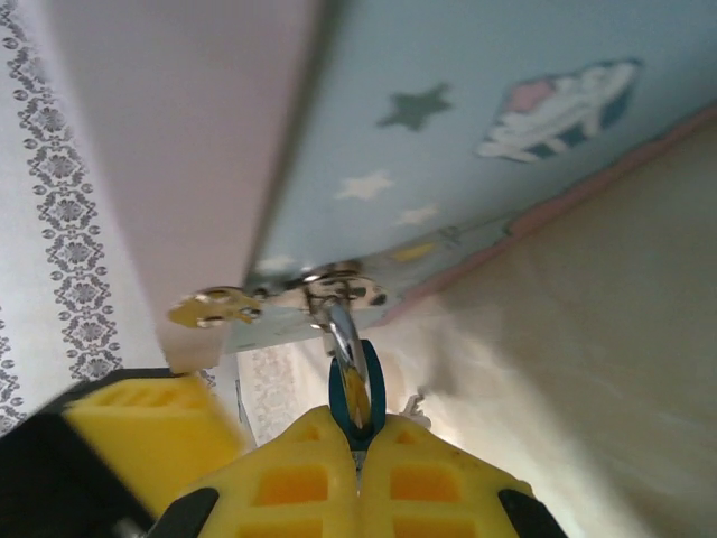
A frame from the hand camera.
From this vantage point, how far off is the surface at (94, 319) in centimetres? 64.4 centimetres
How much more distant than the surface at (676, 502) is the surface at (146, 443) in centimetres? 6.7 centimetres
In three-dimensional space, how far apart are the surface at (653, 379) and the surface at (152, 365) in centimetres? 73.4 centimetres
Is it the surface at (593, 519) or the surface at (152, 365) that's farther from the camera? the surface at (152, 365)
